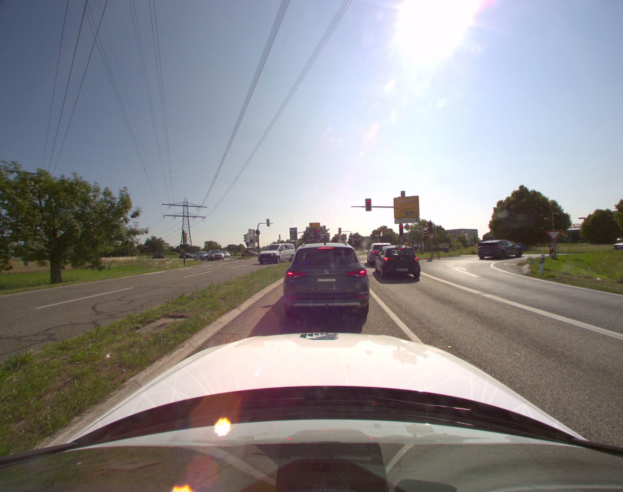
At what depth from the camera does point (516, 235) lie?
36.9 meters

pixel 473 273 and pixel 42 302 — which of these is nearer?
pixel 42 302

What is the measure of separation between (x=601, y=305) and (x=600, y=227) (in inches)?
3822

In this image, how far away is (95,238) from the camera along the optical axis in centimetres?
1343

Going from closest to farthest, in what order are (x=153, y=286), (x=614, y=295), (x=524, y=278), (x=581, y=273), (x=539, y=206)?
(x=614, y=295), (x=153, y=286), (x=524, y=278), (x=581, y=273), (x=539, y=206)

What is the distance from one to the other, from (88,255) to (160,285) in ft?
28.5

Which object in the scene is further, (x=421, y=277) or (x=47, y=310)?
(x=421, y=277)

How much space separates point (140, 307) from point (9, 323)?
7.17ft

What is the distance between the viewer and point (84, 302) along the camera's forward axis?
6.64m

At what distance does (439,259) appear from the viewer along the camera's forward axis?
2090 cm

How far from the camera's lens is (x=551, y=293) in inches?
271

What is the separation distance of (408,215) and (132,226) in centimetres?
2347

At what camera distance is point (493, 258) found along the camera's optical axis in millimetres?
19454

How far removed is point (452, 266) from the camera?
15.3 meters

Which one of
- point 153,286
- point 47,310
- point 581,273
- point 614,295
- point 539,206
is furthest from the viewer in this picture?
point 539,206

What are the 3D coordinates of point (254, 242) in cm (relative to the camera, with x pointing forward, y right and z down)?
(3646, -955, -40)

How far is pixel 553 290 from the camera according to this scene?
7394 millimetres

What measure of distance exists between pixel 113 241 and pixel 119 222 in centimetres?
222

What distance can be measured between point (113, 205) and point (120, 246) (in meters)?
3.35

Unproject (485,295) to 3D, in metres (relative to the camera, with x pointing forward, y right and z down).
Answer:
(6.83, 4.98, 1.47)

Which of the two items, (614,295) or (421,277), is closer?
(614,295)

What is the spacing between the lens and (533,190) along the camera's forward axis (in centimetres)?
3791

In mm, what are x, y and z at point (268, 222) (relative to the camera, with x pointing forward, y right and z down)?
(41191, -8410, -3827)
